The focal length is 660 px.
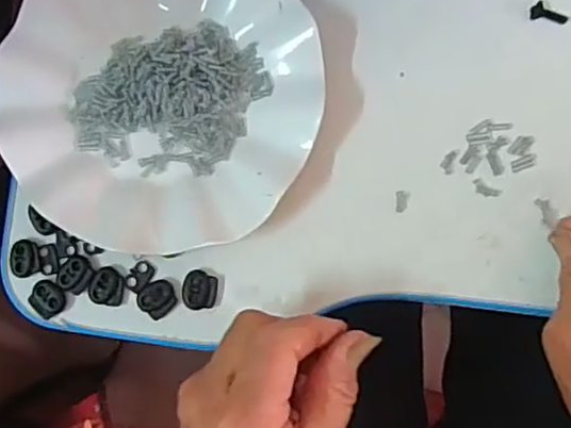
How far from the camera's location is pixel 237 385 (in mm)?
288

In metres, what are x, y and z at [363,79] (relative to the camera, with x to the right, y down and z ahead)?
(0.043, -0.076, 0.384)

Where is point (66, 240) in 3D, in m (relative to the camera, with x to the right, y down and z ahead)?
(-0.127, 0.016, 0.370)

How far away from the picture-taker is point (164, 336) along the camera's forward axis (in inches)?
14.25

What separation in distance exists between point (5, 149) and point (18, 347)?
0.917 m

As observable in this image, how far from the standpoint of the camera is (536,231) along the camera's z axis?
0.371 meters

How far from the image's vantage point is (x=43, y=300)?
362 millimetres

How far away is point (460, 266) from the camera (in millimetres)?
370

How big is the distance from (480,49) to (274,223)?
148mm

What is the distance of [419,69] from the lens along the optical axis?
1.262 feet

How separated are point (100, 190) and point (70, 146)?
0.111 ft

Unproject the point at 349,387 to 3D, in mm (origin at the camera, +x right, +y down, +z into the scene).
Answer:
(28, 79, 316)

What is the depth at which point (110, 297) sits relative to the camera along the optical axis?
364 millimetres

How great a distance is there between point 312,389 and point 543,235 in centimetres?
15.0

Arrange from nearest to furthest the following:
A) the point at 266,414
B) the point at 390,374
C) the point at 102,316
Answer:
the point at 266,414 < the point at 102,316 < the point at 390,374

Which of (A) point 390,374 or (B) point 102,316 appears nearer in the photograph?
(B) point 102,316

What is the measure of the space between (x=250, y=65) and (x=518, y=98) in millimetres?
145

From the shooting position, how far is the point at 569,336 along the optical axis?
331 mm

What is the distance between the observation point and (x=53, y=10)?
363 mm

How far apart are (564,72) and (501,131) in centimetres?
4.7

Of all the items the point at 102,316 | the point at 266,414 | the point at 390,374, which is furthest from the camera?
the point at 390,374

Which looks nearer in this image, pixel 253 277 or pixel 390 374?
pixel 253 277

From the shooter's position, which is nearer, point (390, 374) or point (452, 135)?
point (452, 135)
